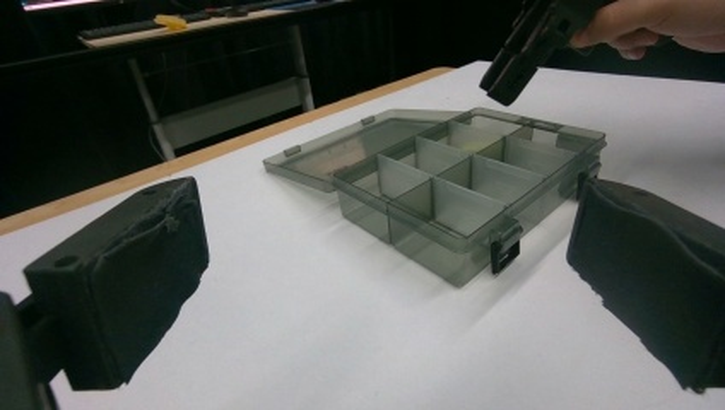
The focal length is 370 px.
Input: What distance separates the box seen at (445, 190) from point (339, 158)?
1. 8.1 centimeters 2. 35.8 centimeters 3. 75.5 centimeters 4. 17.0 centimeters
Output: 4.
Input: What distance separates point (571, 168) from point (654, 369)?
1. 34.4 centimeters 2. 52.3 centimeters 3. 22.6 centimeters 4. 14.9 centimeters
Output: 4.
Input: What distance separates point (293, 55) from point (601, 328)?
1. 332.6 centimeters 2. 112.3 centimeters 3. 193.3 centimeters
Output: 3.
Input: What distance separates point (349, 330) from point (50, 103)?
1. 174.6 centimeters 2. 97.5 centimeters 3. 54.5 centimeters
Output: 1.
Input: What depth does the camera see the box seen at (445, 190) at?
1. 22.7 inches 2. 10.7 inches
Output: 2.
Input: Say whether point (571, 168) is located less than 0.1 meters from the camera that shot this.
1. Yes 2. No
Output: 2.
